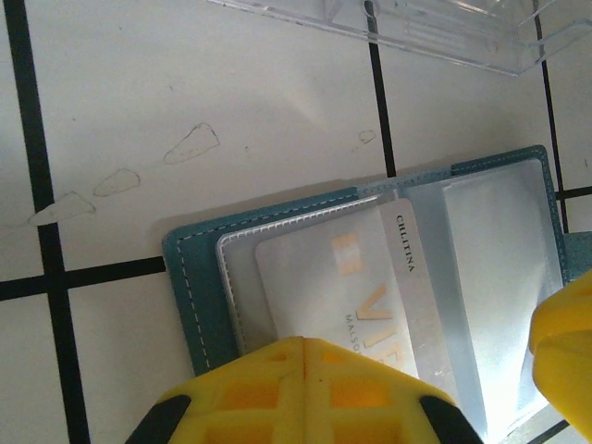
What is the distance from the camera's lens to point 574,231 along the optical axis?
0.561ft

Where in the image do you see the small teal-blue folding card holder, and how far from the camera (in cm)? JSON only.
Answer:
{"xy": [186, 278], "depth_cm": 9.2}

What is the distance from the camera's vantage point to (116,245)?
8.6 centimetres

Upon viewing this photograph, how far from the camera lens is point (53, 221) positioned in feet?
0.266

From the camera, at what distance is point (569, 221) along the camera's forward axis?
0.169 metres

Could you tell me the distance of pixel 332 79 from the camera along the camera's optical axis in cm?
11.5

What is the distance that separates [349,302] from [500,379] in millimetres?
74

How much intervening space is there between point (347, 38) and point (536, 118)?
0.102 metres

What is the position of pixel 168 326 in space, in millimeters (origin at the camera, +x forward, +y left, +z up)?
(91, 31, -25)

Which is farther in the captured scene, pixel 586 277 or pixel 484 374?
pixel 484 374

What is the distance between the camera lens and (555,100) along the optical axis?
0.169 m

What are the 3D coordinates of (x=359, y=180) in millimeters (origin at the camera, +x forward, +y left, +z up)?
(118, -21, 14)

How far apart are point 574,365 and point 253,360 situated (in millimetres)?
70

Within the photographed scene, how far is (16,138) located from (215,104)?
0.151ft

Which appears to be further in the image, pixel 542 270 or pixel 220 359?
pixel 542 270

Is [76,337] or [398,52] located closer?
[76,337]

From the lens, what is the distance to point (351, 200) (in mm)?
113

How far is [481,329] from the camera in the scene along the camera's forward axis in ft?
0.422
